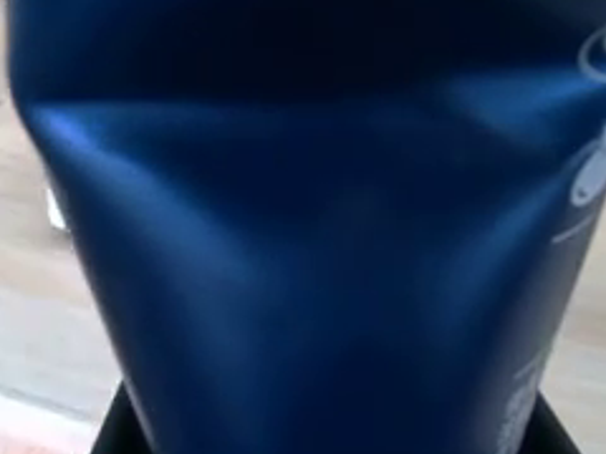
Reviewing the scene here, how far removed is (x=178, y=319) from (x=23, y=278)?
0.930 feet

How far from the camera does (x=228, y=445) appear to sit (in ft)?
0.20

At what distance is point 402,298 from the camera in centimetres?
5.4

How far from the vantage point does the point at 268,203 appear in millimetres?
51

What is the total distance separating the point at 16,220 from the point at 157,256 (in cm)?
32.0

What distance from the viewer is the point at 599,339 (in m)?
0.31

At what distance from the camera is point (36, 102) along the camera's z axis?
52 mm

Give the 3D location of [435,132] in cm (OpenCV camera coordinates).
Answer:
(0.8, -0.5, 5.0)

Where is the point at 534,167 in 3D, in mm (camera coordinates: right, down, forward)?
(14, -3, 52)

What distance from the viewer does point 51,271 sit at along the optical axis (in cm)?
32.4

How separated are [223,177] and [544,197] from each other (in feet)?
0.07

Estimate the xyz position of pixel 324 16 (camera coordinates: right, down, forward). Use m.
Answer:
(0.001, -0.012, 0.047)

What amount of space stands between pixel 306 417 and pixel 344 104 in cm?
2.2

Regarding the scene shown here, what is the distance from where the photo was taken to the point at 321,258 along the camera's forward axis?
5.2cm

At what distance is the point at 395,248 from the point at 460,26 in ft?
0.04

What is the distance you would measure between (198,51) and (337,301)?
0.02m

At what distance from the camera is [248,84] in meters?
0.05

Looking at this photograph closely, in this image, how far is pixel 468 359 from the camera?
0.186ft
